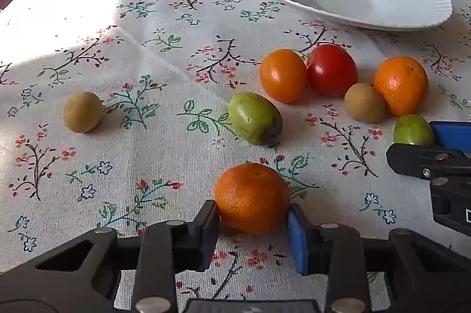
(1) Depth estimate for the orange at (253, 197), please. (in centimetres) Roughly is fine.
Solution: 14 cm
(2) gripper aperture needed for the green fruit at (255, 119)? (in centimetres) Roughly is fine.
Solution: 3 cm
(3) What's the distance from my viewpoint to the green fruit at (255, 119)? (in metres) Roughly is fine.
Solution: 0.19 m
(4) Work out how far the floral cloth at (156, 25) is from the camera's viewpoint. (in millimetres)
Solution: 276 mm
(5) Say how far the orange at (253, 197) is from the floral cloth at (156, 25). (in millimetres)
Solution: 202 mm
